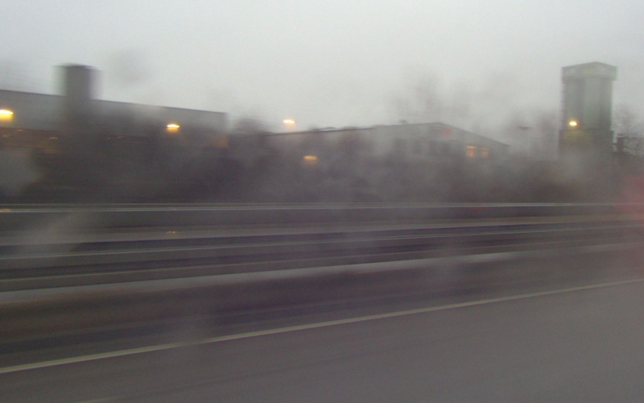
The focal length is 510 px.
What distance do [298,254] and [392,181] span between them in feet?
62.9

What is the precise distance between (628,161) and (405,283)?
4402 centimetres

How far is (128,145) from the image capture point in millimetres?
20269

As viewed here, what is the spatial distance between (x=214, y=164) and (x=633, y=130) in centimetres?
3790

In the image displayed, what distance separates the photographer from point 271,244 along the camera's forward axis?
20.5 ft

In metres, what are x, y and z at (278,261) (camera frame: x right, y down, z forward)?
(-0.54, 0.70, 6.30)

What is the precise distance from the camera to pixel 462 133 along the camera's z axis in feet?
96.3

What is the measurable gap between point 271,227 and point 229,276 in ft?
2.61

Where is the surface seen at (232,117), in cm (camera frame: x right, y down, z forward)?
(-454, -411, 2587)

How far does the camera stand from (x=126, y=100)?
66.0 meters

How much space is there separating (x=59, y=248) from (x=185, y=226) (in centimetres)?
133

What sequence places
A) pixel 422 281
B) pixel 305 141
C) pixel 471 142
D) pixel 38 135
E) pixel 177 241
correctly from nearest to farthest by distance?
pixel 177 241
pixel 422 281
pixel 38 135
pixel 305 141
pixel 471 142

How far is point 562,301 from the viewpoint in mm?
6331

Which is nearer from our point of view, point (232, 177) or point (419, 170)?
point (232, 177)

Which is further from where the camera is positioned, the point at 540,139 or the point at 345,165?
the point at 540,139

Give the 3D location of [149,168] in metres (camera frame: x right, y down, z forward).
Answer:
(-6.70, -1.22, 19.87)

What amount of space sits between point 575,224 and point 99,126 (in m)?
16.2

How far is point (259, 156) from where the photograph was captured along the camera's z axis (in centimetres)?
2151

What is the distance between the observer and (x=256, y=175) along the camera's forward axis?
862 inches

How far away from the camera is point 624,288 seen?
21.3 feet

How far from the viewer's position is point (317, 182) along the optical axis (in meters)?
23.1

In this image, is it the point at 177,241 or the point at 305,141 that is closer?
the point at 177,241

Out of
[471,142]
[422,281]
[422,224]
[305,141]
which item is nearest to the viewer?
[422,281]
